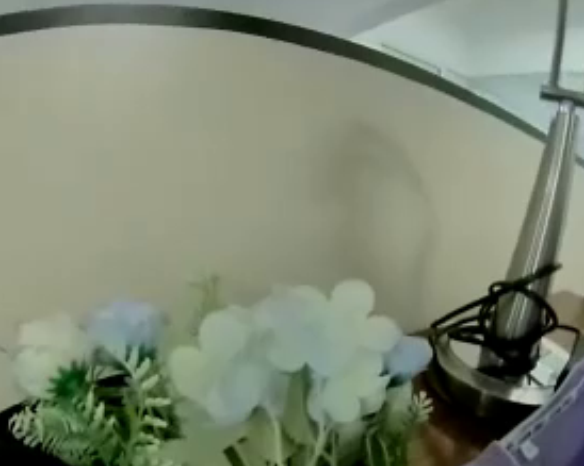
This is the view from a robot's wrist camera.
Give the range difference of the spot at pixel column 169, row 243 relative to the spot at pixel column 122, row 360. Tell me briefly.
I'd say 3.8 inches.
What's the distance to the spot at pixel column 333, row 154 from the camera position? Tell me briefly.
Close to 10.2 inches.
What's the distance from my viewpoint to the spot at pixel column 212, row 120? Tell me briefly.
Roughly 8.7 inches from the viewpoint.
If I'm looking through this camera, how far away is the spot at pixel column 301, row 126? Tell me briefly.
It's roughly 9.7 inches from the lens.
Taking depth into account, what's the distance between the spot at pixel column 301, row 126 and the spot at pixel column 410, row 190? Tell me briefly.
Somewhere around 4.7 inches.
